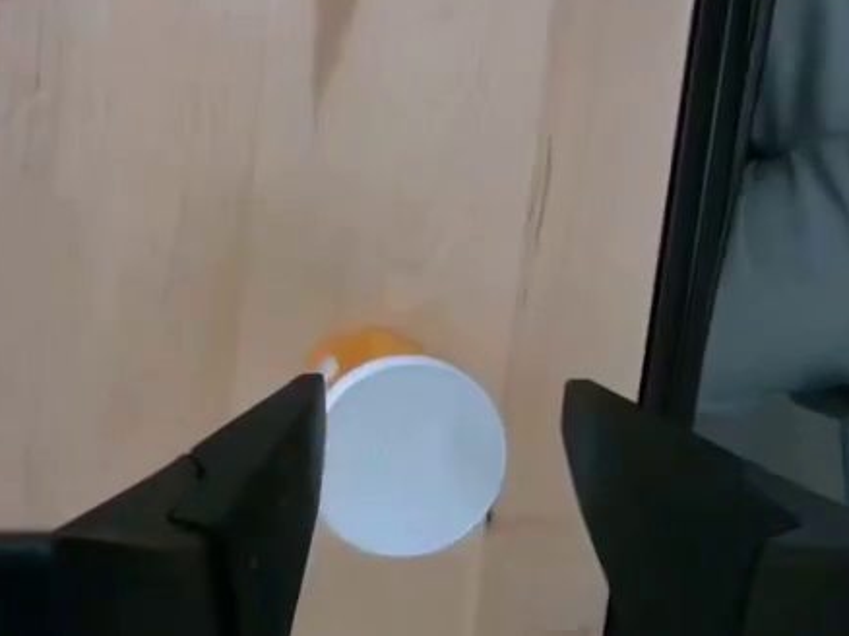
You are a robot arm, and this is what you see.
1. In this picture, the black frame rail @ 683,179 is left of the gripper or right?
right
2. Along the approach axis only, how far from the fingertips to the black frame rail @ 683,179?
121 mm
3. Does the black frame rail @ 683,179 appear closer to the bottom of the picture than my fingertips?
no
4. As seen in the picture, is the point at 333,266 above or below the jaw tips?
above
